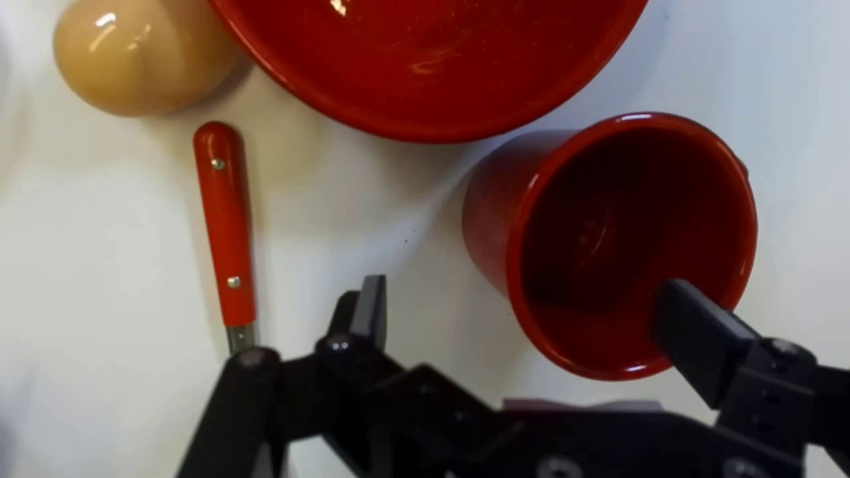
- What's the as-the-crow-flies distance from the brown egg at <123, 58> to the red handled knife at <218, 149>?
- 4.7 centimeters.
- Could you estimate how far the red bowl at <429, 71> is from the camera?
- 21.1 centimeters.
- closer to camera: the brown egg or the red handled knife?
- The brown egg.
